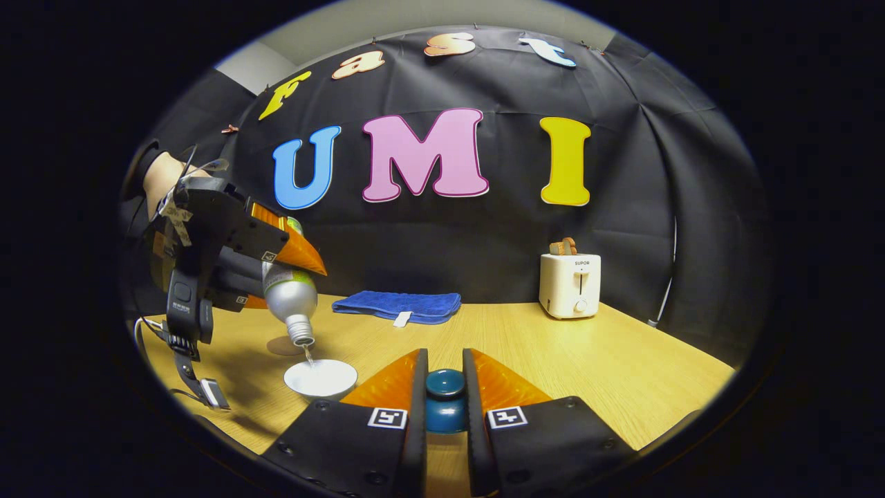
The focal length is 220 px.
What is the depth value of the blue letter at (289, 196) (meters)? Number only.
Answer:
0.638
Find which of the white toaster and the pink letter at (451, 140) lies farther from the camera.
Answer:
pink letter
